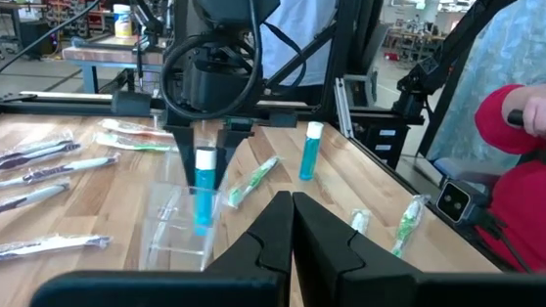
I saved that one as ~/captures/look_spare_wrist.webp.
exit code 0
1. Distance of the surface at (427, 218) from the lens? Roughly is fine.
Depth: 0.50 m.
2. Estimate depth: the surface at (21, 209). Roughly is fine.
That's 0.40 m.
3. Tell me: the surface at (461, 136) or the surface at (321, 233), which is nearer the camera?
The surface at (321, 233) sits closer.
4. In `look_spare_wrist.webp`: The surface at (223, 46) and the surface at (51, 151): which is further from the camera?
That's the surface at (51, 151).
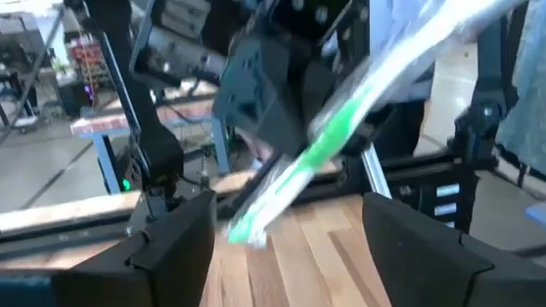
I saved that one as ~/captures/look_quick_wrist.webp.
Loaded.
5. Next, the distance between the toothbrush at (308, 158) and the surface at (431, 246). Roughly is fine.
They're about 0.07 m apart.
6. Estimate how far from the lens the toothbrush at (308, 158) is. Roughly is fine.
About 0.14 m.
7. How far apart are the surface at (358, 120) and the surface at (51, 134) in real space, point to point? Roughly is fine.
~5.38 m
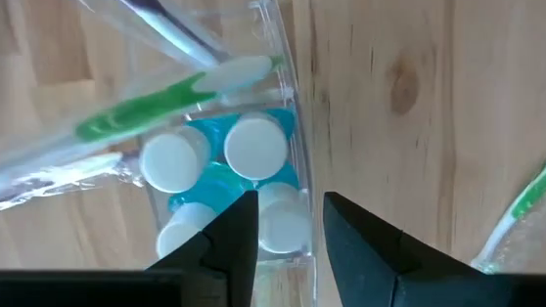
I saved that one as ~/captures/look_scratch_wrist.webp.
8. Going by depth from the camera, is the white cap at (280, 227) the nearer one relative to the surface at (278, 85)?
yes
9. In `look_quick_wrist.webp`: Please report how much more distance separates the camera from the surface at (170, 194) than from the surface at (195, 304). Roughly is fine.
It's 0.47 m farther away.
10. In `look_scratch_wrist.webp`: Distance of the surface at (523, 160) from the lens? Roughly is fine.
0.21 m.
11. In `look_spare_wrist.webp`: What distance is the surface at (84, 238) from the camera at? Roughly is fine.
Somewhere near 0.36 m.
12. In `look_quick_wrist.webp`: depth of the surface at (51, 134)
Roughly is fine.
Approximately 4.42 m.
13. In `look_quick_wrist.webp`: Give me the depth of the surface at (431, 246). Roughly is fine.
About 0.07 m.
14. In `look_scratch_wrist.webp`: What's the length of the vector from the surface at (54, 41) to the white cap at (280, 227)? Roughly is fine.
Roughly 0.19 m.
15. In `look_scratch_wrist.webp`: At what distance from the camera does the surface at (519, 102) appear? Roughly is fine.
0.20 m or so.
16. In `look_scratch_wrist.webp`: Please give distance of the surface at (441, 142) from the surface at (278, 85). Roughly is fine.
approx 0.11 m
